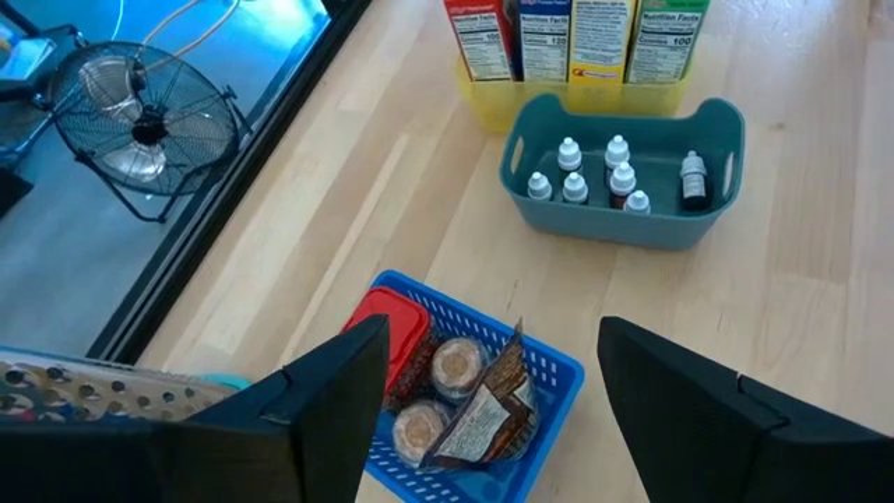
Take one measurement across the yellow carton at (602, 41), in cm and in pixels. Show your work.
Actual size: about 3.8 cm
Opposite edges: (572, 40), (626, 43)
Apparent size = sqrt((626 - 572)^2 + (43 - 40)^2) = 54 px
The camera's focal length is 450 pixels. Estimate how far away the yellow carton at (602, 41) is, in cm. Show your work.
Depth = focal length * actual size / apparent size = 450 * 3.8 / 54 = 31.7 cm
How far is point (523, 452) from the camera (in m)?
0.280
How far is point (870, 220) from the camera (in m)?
0.304
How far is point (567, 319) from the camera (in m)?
0.328
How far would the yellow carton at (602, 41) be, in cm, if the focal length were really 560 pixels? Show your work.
Depth = focal length * actual size / apparent size = 560 * 3.8 / 54 = 39.4 cm
